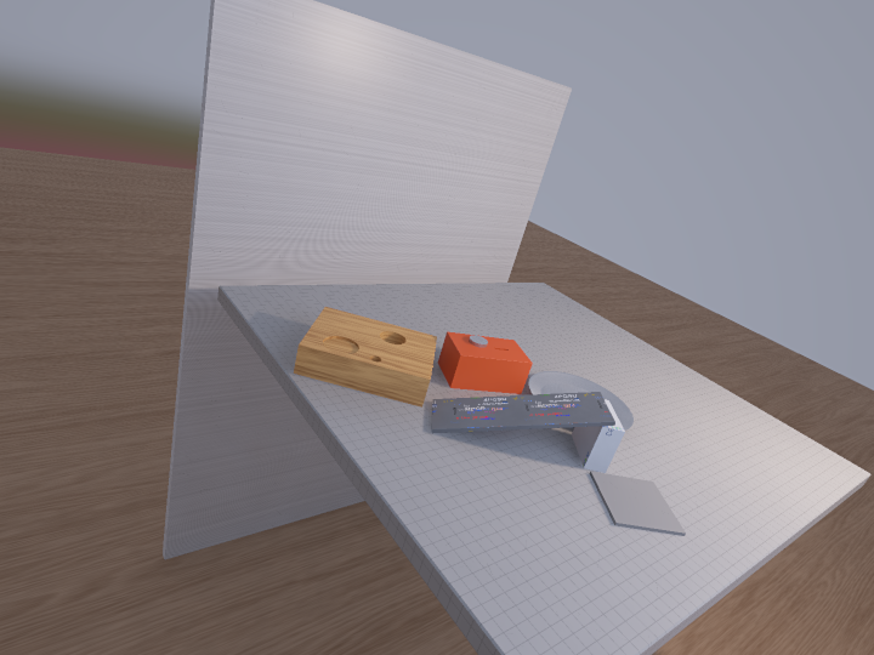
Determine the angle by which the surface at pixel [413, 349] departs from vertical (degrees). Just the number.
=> 90
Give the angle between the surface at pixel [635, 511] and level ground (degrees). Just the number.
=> 0
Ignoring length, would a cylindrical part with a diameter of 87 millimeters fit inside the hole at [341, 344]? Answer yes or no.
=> no
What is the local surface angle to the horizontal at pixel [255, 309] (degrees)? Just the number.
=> 0
